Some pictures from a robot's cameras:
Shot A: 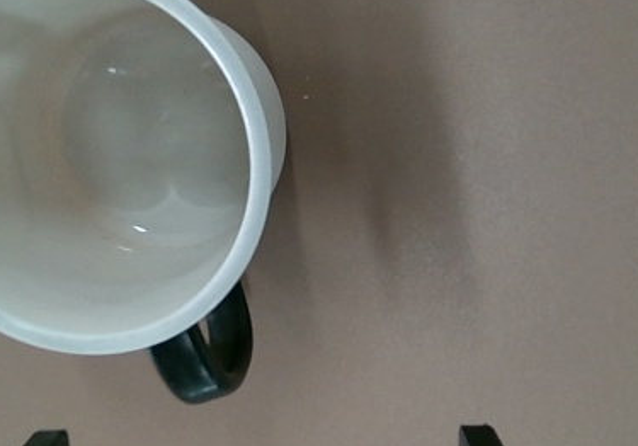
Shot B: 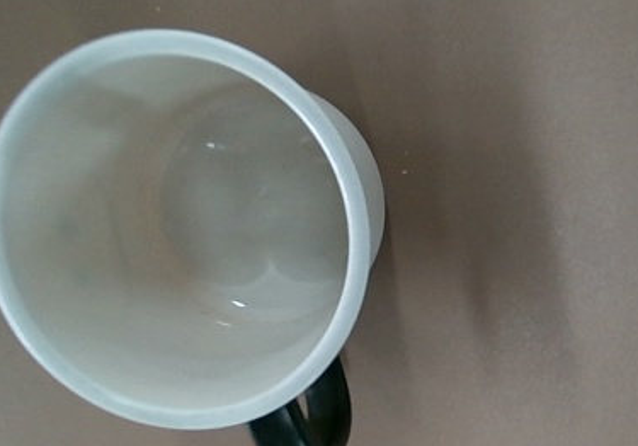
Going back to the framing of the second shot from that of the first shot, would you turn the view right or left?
left

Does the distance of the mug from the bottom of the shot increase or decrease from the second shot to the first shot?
increase

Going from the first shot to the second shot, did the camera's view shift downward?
no

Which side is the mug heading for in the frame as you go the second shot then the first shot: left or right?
left

